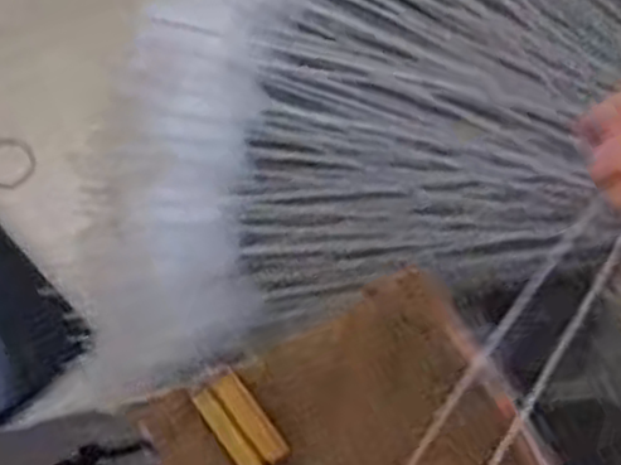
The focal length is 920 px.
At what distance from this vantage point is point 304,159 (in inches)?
18.25

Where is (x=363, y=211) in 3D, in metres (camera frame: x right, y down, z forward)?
(0.027, -0.011, 0.465)

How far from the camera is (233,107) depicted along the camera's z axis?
0.46 meters

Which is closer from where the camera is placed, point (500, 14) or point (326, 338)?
point (326, 338)

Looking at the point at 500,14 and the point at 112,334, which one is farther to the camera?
the point at 500,14

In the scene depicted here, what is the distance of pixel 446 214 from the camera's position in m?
0.47

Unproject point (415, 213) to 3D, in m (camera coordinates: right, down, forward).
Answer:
(0.053, -0.010, 0.471)

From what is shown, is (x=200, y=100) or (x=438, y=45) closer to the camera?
(x=200, y=100)

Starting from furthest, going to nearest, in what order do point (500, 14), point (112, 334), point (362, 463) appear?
point (500, 14), point (112, 334), point (362, 463)

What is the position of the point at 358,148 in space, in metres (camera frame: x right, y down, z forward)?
(0.025, -0.043, 0.475)

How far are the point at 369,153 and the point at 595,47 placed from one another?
0.16m

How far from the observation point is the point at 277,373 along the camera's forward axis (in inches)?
17.05

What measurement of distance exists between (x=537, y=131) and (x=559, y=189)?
37 mm

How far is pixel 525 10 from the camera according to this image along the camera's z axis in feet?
1.75

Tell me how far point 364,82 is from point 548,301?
0.15 metres

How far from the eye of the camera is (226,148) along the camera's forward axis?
0.45m

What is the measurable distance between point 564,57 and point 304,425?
0.852ft

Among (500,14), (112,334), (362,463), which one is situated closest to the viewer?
(362,463)

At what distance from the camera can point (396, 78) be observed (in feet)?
1.62

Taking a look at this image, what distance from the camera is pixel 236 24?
470mm

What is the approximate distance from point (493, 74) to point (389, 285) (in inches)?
5.62

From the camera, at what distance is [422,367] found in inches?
17.15

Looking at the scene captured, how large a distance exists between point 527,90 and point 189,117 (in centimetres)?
19.2
